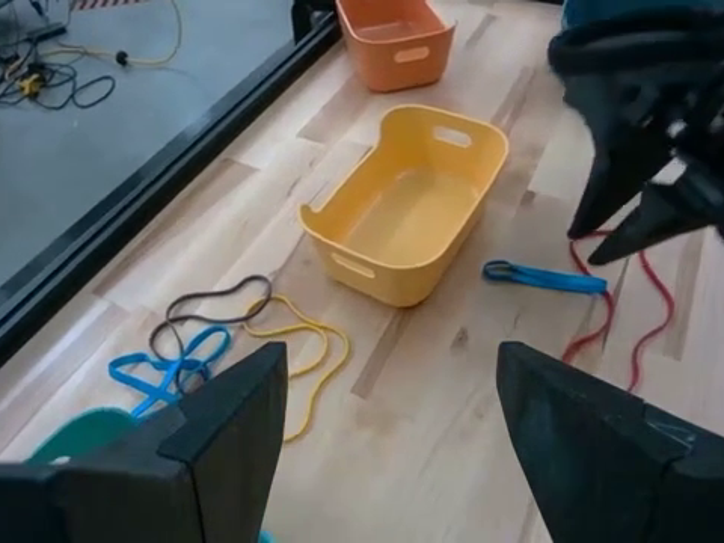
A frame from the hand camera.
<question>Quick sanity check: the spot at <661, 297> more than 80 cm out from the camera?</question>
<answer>No</answer>
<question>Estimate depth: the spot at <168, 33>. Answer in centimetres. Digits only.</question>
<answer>244.1</answer>
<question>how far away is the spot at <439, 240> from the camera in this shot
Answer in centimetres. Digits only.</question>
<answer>37.5</answer>
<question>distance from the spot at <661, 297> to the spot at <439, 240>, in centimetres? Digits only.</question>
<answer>15.6</answer>
